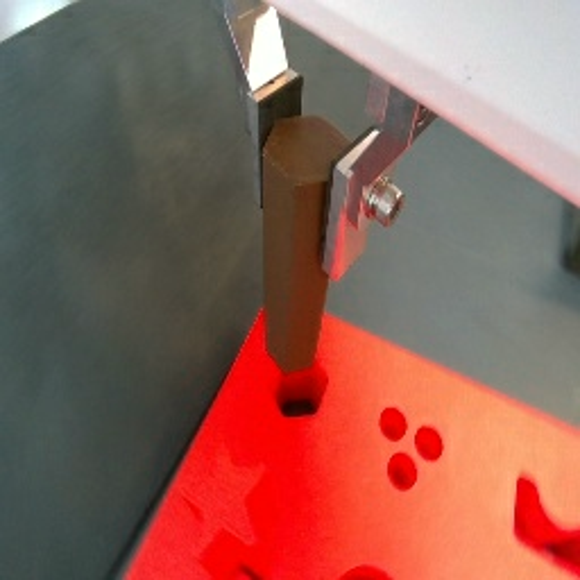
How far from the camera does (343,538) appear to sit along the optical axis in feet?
0.573

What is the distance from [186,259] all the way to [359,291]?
147 mm

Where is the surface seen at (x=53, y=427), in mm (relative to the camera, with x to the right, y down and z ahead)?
(-130, 57, 199)

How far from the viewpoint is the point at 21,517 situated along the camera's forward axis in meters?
0.186

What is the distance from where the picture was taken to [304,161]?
0.126 meters

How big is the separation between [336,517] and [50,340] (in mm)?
174

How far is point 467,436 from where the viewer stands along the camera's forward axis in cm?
19.5

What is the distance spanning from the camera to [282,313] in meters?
0.166

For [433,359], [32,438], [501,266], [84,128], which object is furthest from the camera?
[501,266]

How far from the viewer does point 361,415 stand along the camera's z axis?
0.204m

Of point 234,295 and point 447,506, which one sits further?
point 234,295

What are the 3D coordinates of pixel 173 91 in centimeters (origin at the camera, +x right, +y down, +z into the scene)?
(-8.2, -11.3, 26.3)

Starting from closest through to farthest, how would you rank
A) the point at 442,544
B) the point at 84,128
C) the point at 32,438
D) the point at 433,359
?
1. the point at 442,544
2. the point at 32,438
3. the point at 84,128
4. the point at 433,359

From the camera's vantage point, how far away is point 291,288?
154 mm

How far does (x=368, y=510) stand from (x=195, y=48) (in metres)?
0.272

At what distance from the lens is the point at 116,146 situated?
0.770 ft

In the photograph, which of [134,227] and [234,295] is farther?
[234,295]

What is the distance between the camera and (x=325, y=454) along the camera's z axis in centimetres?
19.5

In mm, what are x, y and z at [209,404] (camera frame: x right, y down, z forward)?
(-54, 62, 260)

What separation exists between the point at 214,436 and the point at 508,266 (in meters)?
0.280

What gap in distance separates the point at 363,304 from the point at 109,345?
0.645 ft

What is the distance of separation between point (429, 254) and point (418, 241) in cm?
1.6

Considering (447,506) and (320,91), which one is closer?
(447,506)
